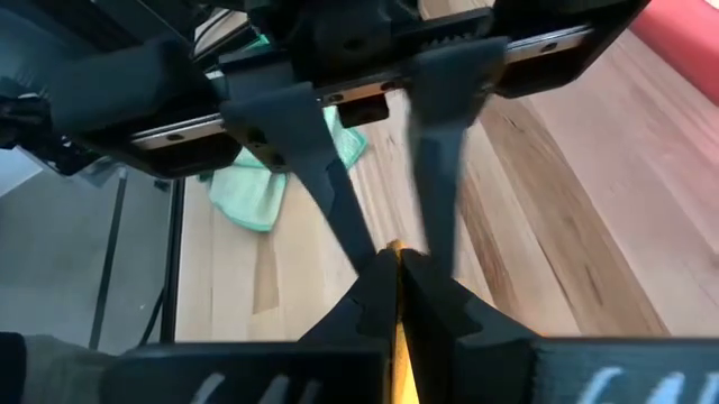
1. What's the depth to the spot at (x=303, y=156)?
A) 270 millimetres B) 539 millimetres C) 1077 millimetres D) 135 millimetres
D)
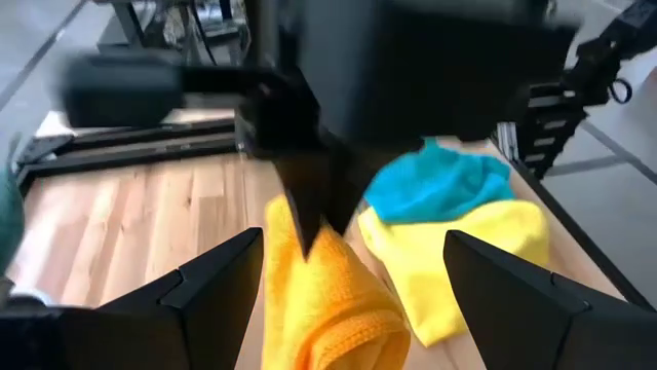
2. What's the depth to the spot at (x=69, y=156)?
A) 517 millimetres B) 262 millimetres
A)
